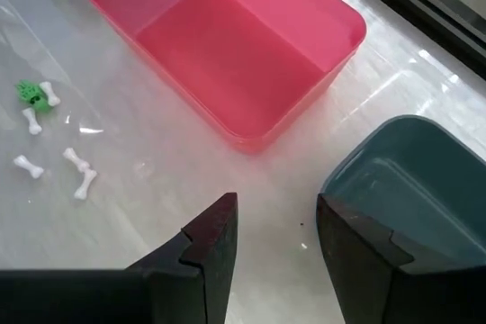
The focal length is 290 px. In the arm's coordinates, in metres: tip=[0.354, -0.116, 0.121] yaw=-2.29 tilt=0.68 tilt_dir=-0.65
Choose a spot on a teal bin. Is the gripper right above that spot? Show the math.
Teal bin: pixel (447, 207)
Going straight down, the gripper lands at: (279, 234)
Gap right in the image ≈ 0.130 m
Gap up in the image ≈ 0.020 m
Image right, in the arm's axes = (cos(yaw), sin(yaw)) = (cos(-2.29), sin(-2.29)) = (-0.659, -0.752)
Image up, in the arm's axes = (-sin(yaw), cos(yaw)) = (0.752, -0.659)
Move = gap right * image right + gap up * image up = 0.130 * (-0.659, -0.752) + 0.020 * (0.752, -0.659) = (-0.071, -0.111) m
Target = tip + move = (0.354, -0.116) + (-0.071, -0.111) = (0.283, -0.227) m
Distance to move = sqrt((-0.071)^2 + (-0.111)^2) = 0.132 m
Lined up (within 0.02 m)? 0.132 >= 0.02, so no
